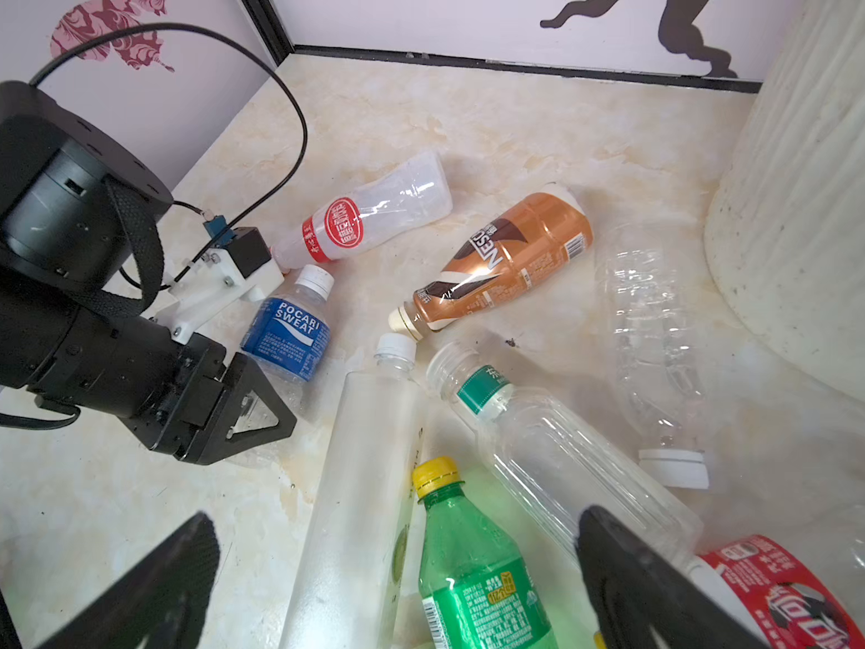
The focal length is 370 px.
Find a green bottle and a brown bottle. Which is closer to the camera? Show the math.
Green bottle: pixel (479, 581), depth ≈ 19.0 cm
Brown bottle: pixel (507, 259), depth ≈ 27.1 cm
Depths: 19.0 < 27.1
Closer to the camera: green bottle
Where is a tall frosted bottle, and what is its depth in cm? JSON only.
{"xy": [362, 489], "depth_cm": 23.1}
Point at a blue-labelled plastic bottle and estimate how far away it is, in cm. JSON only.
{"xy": [287, 340], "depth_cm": 29.4}
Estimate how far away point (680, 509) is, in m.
0.185
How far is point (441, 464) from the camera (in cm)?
23.7
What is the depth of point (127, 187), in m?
0.168
